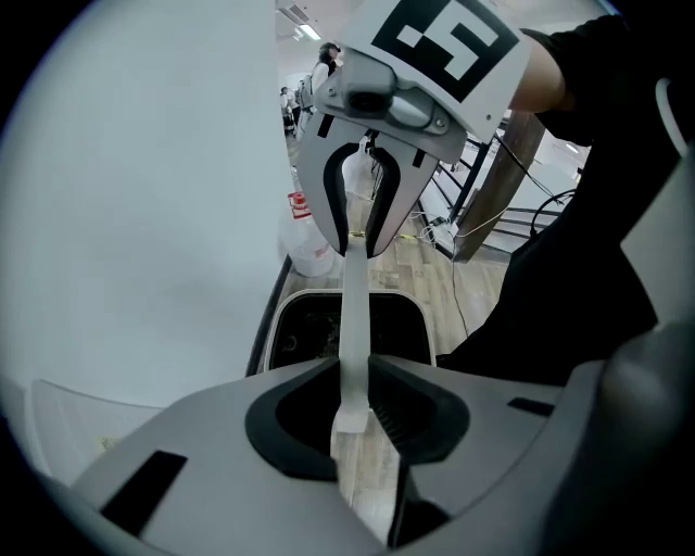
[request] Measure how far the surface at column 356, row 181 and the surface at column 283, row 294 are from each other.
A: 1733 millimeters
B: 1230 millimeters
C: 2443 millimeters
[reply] A
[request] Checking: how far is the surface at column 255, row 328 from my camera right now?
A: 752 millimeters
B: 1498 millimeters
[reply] A
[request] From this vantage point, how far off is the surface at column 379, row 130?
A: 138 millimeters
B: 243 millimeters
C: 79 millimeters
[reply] C
